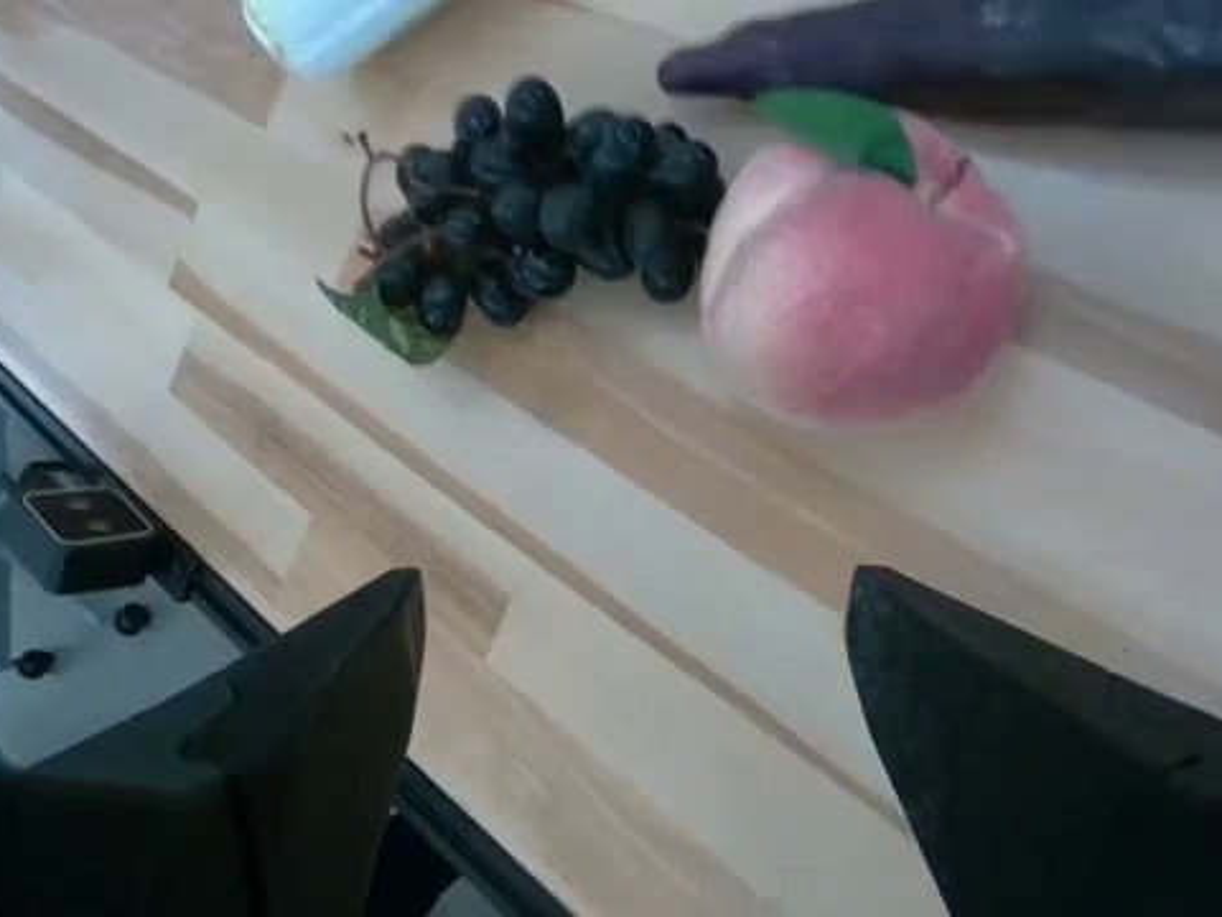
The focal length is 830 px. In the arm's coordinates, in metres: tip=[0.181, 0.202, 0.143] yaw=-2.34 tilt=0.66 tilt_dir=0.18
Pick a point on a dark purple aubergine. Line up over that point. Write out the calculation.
Dark purple aubergine: pixel (1195, 64)
Where the gripper would land: (874, 529)
Gap right in the image ≈ 0.072 m
Gap up in the image ≈ 0.106 m
Image right, in the arm's axes = (cos(yaw), sin(yaw)) = (cos(-2.34), sin(-2.34)) = (-0.696, -0.718)
Image up, in the arm's axes = (-sin(yaw), cos(yaw)) = (0.718, -0.696)
Move = gap right * image right + gap up * image up = 0.072 * (-0.696, -0.718) + 0.106 * (0.718, -0.696) = (0.026, -0.125) m
Target = tip + move = (0.181, 0.202) + (0.026, -0.125) = (0.207, 0.077) m
Distance to move = sqrt(0.026^2 + (-0.125)^2) = 0.128 m
Lined up before moving (within 0.02 m)? 0.128 >= 0.02, so no
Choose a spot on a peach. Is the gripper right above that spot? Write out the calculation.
Peach: pixel (866, 268)
Where the gripper would land: (874, 529)
Gap right in the image ≈ 0.010 m
Gap up in the image ≈ 0.063 m
Image right, in the arm's axes = (cos(yaw), sin(yaw)) = (cos(-2.34), sin(-2.34)) = (-0.696, -0.718)
Image up, in the arm's axes = (-sin(yaw), cos(yaw)) = (0.718, -0.696)
Move = gap right * image right + gap up * image up = 0.010 * (-0.696, -0.718) + 0.063 * (0.718, -0.696) = (0.038, -0.051) m
Target = tip + move = (0.181, 0.202) + (0.038, -0.051) = (0.219, 0.151) m
Distance to move = sqrt(0.038^2 + (-0.051)^2) = 0.064 m
Lined up (within 0.02 m)? 0.064 >= 0.02, so no
